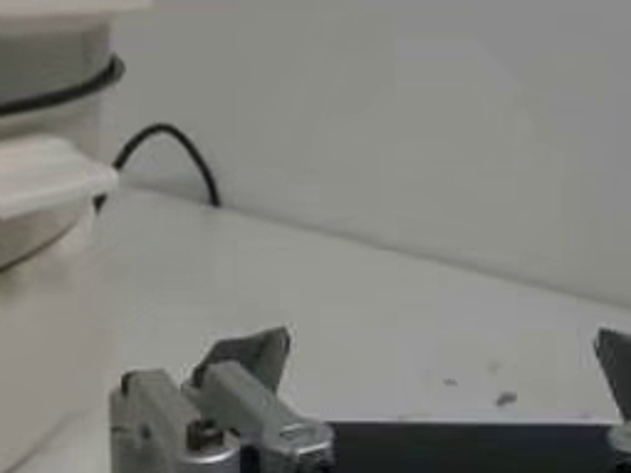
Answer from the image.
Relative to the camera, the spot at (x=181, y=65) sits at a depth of 63.5cm.
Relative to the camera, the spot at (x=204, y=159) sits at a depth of 64.8cm.
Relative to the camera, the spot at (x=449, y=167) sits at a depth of 54.8cm.
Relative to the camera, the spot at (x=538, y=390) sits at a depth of 41.9cm.
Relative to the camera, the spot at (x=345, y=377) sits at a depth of 42.5cm.
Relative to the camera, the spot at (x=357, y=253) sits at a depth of 57.6cm.
